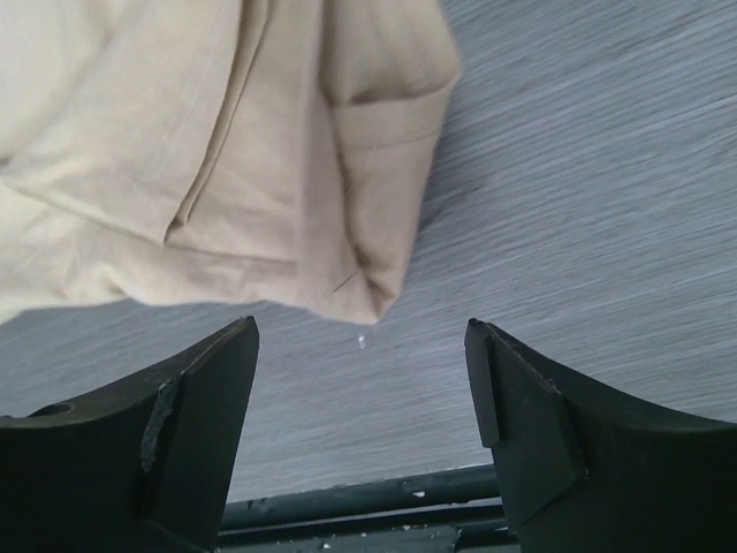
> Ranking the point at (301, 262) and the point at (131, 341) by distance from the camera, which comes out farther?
the point at (131, 341)
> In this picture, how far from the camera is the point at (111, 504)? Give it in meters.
0.07 meters
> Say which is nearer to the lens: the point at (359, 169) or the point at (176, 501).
the point at (176, 501)
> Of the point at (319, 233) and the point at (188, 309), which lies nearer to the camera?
the point at (319, 233)
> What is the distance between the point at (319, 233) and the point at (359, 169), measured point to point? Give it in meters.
0.03 meters
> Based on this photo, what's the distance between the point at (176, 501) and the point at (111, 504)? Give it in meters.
0.02 meters
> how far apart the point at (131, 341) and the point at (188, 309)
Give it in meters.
0.05 meters
